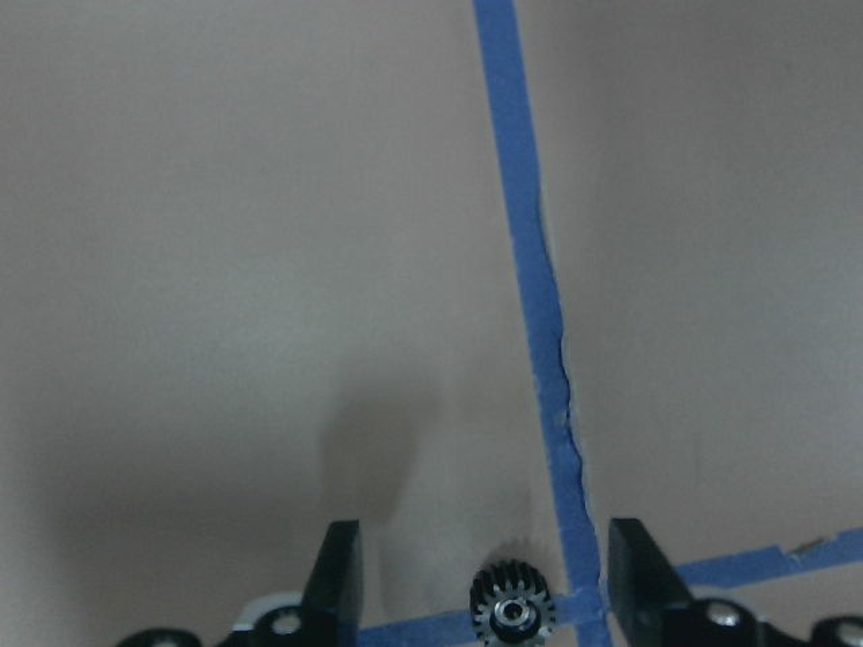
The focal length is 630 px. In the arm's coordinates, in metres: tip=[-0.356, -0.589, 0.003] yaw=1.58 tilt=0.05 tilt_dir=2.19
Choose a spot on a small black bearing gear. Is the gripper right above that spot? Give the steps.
Small black bearing gear: at (511, 608)
Going straight down, the gripper lands at: (480, 536)
Offset right in the picture ≈ 0.008 m
Offset up in the picture ≈ -0.017 m
Picture right, in the arm's axes = (cos(yaw), sin(yaw)) = (cos(1.58), sin(1.58)) = (-0.009, 1.000)
Picture up, in the arm's axes = (-sin(yaw), cos(yaw)) = (-1.000, -0.009)
Move = offset right × picture right + offset up × picture up = 0.008 × (-0.009, 1.000) + (-0.017) × (-1.000, -0.009) = (0.017, 0.008) m
Goal = tip + move = (-0.356, -0.589) + (0.017, 0.008) = (-0.339, -0.581) m
Length of the move = √(0.017² + 0.008²) = 0.019 m
Lined up (within 0.02 m)? 0.019 < 0.02, so yes
